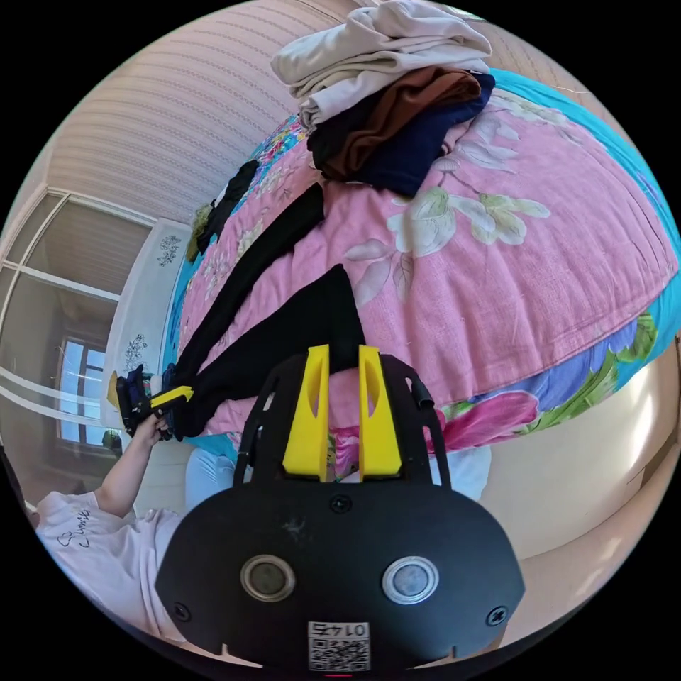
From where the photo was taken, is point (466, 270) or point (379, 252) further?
point (379, 252)

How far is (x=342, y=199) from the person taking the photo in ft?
0.793

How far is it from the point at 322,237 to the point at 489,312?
22.7 centimetres

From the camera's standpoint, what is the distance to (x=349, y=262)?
21.3 cm

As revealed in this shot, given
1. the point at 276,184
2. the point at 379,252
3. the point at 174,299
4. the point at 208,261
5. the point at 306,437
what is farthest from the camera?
the point at 174,299

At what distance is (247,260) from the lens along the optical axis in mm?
350

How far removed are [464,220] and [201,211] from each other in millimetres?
1650

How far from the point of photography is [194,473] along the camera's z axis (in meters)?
0.473

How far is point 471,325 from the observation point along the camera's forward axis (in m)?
0.138

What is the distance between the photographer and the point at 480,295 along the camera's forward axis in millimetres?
133

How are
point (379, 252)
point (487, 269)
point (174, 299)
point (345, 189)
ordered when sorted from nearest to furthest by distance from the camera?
1. point (487, 269)
2. point (379, 252)
3. point (345, 189)
4. point (174, 299)

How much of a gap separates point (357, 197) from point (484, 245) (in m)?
0.179

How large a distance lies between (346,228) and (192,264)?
145.4 cm

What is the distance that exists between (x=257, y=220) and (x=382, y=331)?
1.649ft

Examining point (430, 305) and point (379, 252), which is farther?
point (379, 252)

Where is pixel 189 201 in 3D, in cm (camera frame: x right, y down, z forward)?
(-143.4, -138.0, 123.9)

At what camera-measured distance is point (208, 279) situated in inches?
25.41

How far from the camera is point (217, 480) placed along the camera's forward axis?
463mm

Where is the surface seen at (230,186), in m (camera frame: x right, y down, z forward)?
(-0.588, -0.851, 0.748)

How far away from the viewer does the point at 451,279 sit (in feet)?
0.485

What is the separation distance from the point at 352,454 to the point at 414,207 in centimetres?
29.3

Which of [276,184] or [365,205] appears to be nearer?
[365,205]

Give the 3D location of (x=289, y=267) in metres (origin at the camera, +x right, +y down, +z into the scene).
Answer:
(-0.078, -0.120, 0.280)
